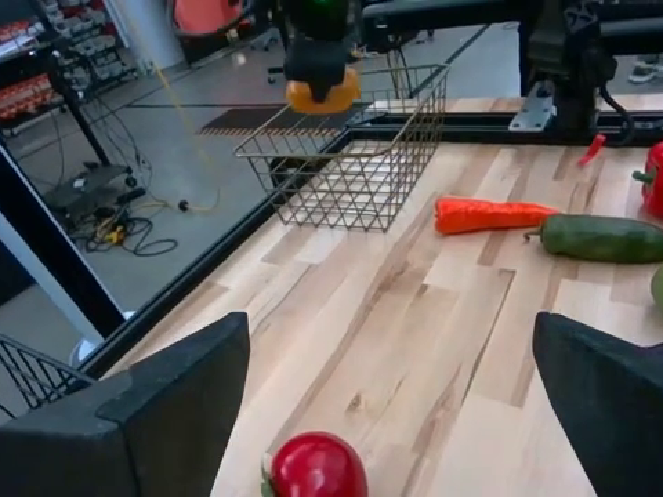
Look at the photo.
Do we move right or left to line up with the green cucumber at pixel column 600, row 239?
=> The lateral correction needed for the green cucumber at pixel column 600, row 239 is to the right.
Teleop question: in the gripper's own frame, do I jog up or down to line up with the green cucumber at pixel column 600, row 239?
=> To aim directly at the green cucumber at pixel column 600, row 239, the end effector must shift, in its own frame, down.
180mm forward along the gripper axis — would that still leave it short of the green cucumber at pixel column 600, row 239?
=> yes
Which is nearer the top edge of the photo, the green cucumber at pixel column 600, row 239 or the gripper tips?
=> The green cucumber at pixel column 600, row 239 is nearer the top of the photo than the gripper tips.
